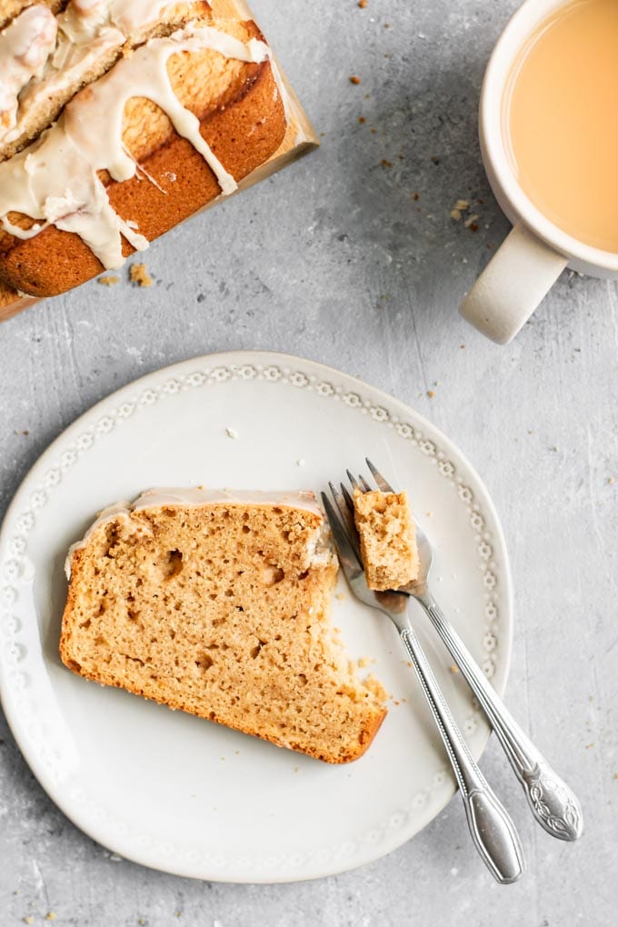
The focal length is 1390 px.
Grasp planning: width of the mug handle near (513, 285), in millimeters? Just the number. 20
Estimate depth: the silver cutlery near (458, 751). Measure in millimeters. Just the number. 489
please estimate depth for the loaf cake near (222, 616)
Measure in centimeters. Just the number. 49.7
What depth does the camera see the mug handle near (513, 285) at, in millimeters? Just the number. 435
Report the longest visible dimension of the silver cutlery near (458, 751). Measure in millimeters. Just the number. 155
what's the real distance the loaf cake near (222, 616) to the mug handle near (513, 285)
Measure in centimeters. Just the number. 15.9
